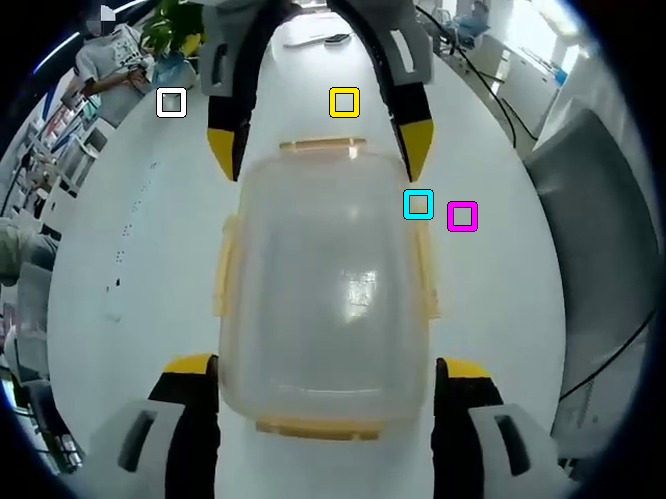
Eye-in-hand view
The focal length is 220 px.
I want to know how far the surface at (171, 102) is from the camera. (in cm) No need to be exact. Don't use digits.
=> thirty-nine centimetres
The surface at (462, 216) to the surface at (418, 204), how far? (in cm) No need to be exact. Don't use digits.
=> five centimetres
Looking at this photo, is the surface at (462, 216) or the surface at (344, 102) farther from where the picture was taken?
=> the surface at (344, 102)
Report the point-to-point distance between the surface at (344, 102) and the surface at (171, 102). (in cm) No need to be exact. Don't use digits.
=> fifty-five centimetres
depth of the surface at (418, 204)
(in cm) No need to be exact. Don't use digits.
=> twenty centimetres
